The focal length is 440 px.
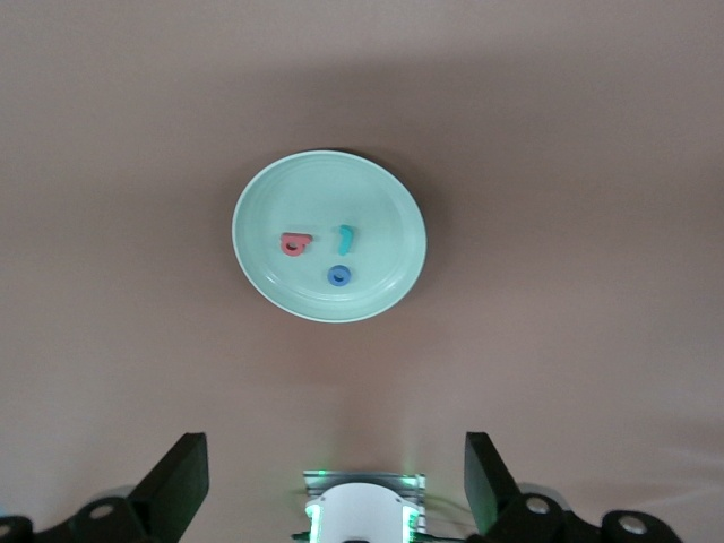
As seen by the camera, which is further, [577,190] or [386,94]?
[577,190]

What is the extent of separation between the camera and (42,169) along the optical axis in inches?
17.46

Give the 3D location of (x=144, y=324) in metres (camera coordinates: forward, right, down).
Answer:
(0.548, -0.278, 0.060)

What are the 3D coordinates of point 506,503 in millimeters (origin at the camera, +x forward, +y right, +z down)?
(112, 36, 59)

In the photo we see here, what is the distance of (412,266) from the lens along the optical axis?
464 mm

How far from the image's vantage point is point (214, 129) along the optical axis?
1.362 ft

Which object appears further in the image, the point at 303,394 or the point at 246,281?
the point at 303,394

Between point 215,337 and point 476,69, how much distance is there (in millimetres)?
424

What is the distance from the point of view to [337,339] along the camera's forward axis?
0.55m

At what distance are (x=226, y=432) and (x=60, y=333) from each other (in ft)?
0.86

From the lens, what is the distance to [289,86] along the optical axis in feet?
1.29

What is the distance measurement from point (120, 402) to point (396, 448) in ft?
1.34

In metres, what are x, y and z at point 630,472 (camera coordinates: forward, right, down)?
(0.665, 0.406, 0.300)

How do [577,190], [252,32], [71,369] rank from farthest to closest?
[71,369], [577,190], [252,32]

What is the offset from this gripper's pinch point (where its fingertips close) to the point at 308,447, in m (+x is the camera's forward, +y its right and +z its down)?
(0.499, -0.076, 0.197)

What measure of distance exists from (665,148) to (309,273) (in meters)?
0.37

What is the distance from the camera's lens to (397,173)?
0.43 meters

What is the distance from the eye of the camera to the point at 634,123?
396 mm

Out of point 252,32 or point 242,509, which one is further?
point 242,509

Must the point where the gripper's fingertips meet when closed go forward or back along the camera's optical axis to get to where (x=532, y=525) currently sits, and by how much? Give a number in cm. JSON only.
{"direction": "back", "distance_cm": 6.7}

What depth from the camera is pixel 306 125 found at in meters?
0.41

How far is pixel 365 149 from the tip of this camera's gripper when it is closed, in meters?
0.32

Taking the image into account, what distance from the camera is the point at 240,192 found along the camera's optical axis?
44.9cm

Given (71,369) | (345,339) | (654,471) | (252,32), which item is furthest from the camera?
(654,471)

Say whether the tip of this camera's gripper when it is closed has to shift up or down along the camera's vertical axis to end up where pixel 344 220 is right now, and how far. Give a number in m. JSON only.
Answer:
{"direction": "up", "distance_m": 0.121}

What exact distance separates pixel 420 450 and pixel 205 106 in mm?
542

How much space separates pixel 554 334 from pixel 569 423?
169 mm
